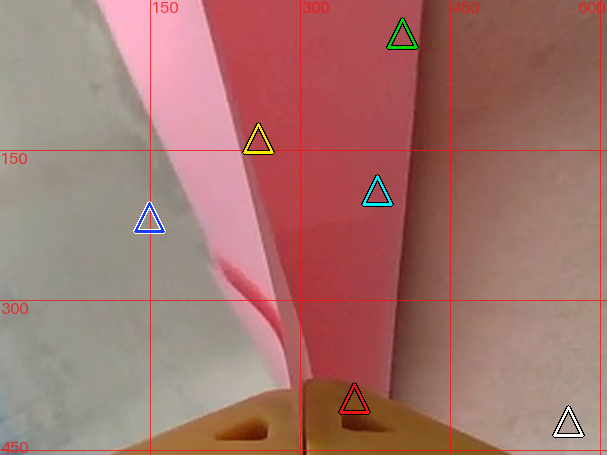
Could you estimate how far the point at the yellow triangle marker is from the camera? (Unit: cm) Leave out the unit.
16
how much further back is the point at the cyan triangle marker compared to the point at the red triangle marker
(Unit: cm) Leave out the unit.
6
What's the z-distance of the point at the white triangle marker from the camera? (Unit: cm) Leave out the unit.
14
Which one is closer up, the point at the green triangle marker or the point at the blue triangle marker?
point at the green triangle marker
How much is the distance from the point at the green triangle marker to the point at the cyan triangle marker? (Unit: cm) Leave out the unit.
3
